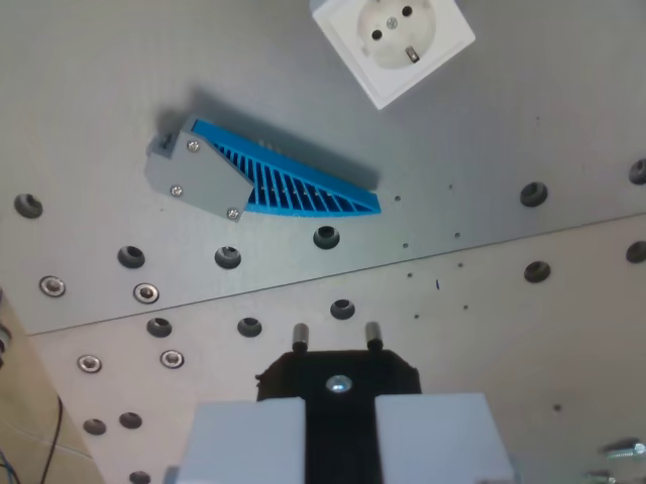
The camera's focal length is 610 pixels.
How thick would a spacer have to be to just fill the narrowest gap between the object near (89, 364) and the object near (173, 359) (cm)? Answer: 4.5 cm.
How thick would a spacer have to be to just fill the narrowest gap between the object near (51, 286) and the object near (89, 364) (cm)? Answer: 5.3 cm.
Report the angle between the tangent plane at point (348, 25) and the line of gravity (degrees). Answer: 88°.
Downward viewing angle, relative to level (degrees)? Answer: 63°.
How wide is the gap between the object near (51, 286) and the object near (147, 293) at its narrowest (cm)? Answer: 4.7 cm.
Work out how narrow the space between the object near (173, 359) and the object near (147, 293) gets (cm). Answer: 4.4 cm.
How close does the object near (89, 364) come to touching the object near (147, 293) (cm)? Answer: 6.4 cm.
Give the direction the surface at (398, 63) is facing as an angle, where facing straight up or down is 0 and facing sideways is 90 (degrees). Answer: 71°.
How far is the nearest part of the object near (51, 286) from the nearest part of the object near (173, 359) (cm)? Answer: 8.3 cm.
